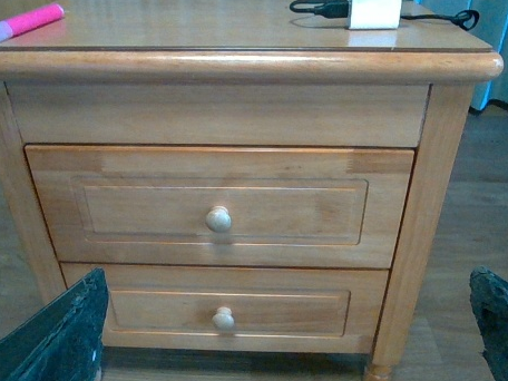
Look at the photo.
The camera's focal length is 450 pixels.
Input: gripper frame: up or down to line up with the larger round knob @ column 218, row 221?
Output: down
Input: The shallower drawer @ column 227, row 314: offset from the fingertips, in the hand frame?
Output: left: 2.9 cm, down: 32.8 cm, forward: 29.6 cm
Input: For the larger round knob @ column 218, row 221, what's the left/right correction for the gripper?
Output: left: 3.5 cm
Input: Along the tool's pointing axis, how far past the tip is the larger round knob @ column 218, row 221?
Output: 28.6 cm
